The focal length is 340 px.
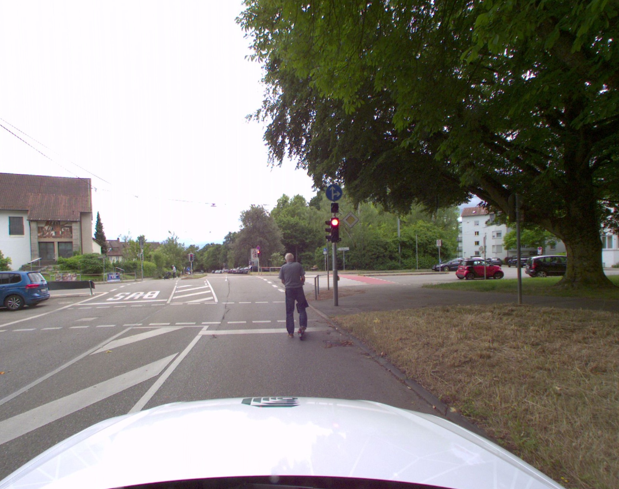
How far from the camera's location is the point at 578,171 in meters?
13.5

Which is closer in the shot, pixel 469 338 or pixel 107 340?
pixel 469 338

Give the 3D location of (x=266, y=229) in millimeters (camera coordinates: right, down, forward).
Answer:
(-6726, -2211, 51232)

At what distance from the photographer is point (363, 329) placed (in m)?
6.93

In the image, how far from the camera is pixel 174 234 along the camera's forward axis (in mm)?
60177

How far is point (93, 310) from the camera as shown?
11.9m

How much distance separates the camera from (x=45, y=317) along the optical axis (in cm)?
1032

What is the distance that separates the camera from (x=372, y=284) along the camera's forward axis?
24026mm

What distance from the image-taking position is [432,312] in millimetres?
8209

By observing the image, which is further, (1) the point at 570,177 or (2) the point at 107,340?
(1) the point at 570,177

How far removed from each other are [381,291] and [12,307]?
52.9 ft

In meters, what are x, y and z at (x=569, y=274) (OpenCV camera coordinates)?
(8.91, 1.07, 13.24)

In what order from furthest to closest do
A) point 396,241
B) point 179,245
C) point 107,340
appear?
point 179,245 > point 396,241 > point 107,340

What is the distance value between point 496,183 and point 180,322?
13.3 metres

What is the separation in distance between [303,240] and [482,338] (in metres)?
57.1

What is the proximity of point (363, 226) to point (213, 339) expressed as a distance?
126ft

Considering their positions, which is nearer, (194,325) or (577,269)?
(194,325)

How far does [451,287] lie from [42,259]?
44.4 meters

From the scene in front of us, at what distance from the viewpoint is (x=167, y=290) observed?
19.8m

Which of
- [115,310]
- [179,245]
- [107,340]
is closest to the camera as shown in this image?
[107,340]

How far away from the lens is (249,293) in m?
17.7

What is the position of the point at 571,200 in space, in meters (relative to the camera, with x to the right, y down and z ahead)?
(9.01, -1.45, 13.50)

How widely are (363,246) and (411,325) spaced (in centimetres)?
3715
